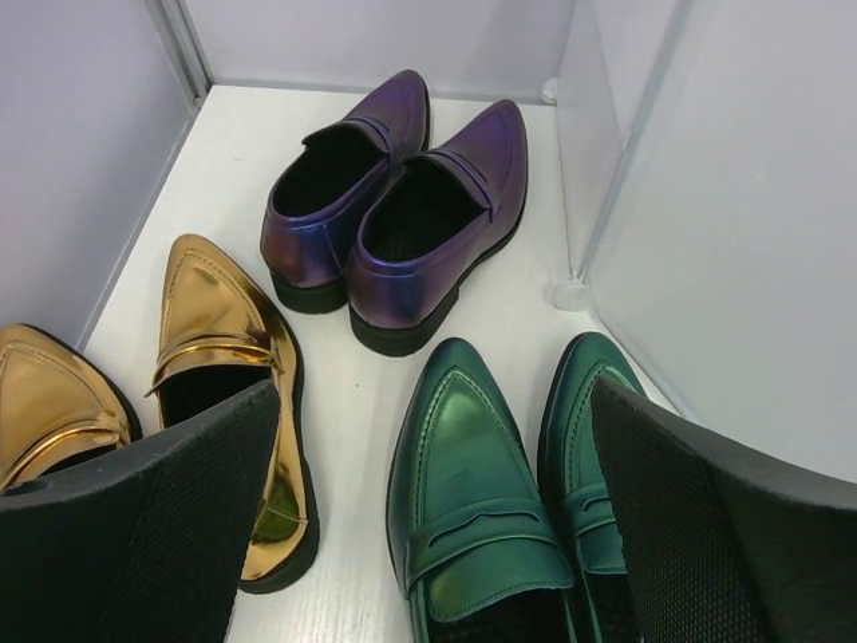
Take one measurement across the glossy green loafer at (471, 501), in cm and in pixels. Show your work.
Physical span ≈ 10.2 cm
Edges: (387, 526), (534, 484)
Apparent span = √((534 - 387)² + (526 - 484)²) = 153 px
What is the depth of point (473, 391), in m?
0.36
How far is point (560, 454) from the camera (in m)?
0.35
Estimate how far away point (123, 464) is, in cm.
8.8
